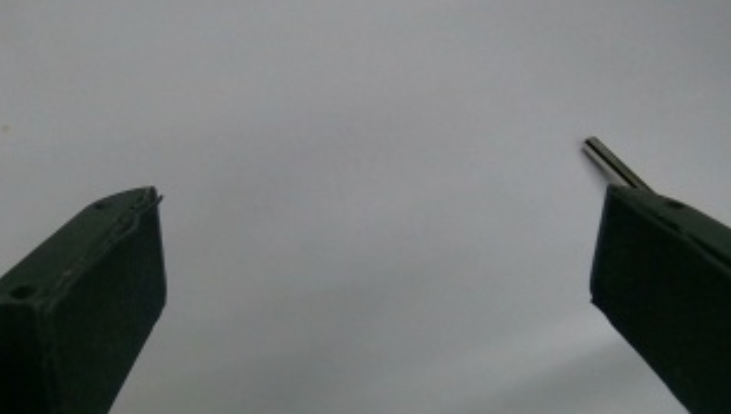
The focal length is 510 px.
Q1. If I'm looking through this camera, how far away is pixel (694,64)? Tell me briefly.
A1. Its depth is about 22.8 centimeters.

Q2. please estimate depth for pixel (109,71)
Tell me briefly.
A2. That's 19.7 centimeters.

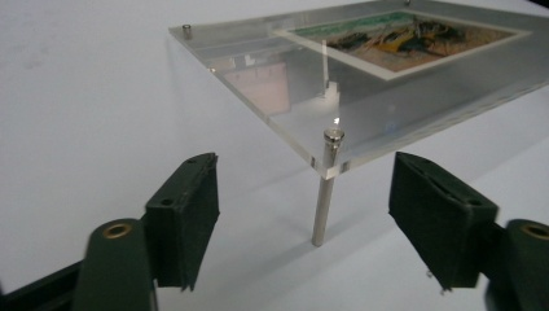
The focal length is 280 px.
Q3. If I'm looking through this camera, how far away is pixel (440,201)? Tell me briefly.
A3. Its depth is about 7.5 centimeters.

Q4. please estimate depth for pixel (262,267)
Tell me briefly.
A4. That's 13.9 centimeters.

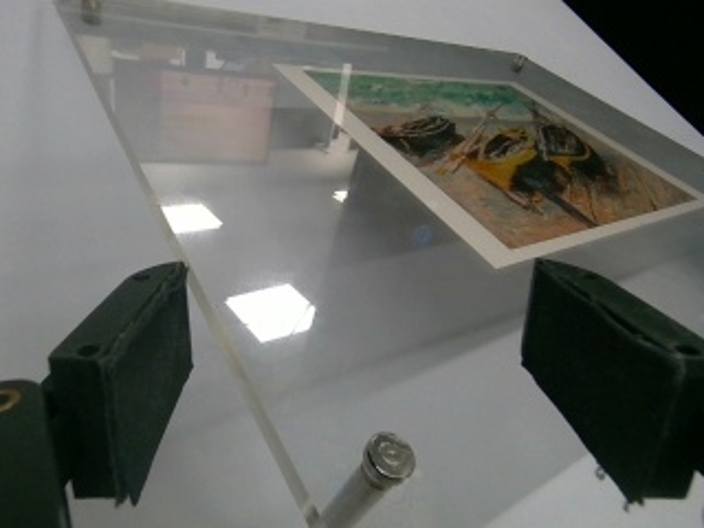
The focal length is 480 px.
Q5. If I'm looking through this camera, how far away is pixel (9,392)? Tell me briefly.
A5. Its depth is about 5.9 centimeters.

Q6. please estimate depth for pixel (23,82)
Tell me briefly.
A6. That's 16.4 centimeters.

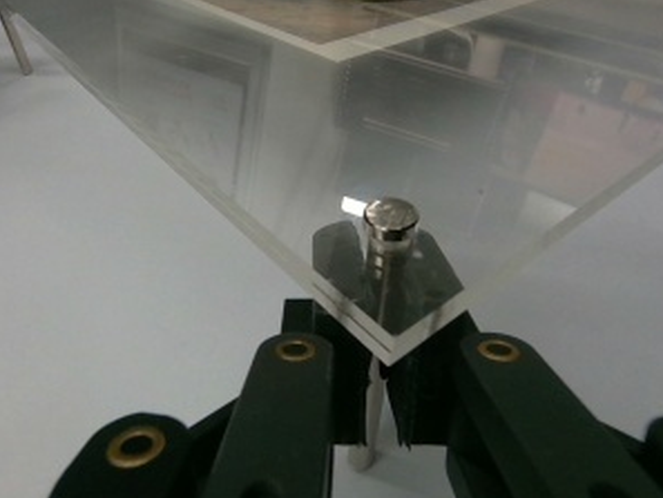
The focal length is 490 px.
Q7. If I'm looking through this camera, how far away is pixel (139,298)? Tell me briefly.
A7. Its depth is about 15.9 centimeters.

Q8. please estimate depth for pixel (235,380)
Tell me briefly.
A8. That's 13.4 centimeters.

